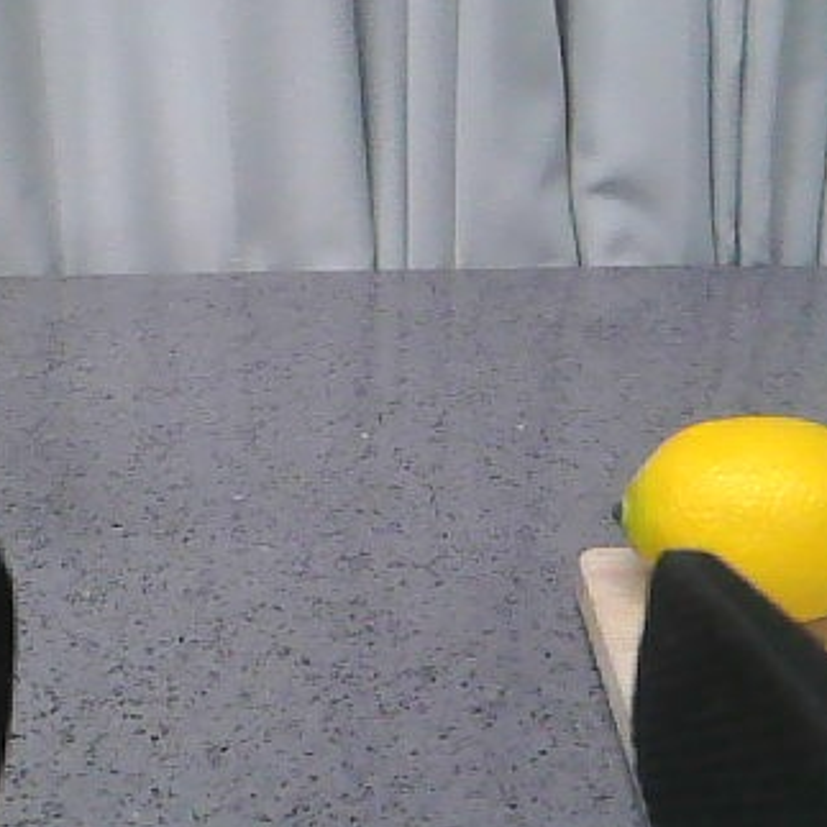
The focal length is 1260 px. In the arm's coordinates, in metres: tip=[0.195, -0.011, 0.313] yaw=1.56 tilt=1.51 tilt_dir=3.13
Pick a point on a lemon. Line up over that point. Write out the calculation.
Lemon: at (779, 495)
Where the gripper would land: below the image
Offset right in the image ≈ 0.145 m
Offset up in the image ≈ 0.239 m
Image right, in the arm's axes = (cos(yaw), sin(yaw)) = (cos(1.56), sin(1.56)) = (0.011, 1.000)
Image up, in the arm's axes = (-sin(yaw), cos(yaw)) = (-1.000, 0.011)
Move = offset right × image right + offset up × image up = 0.145 × (0.011, 1.000) + 0.239 × (-1.000, 0.011) = (-0.237, 0.148) m
New position = tip + move = (0.195, -0.011) + (-0.237, 0.148) = (-0.042, 0.137) m
Distance to move = √((-0.237)² + 0.148²) = 0.279 m
Lined up already (within 0.02 m)? 0.279 ≥ 0.02, so no
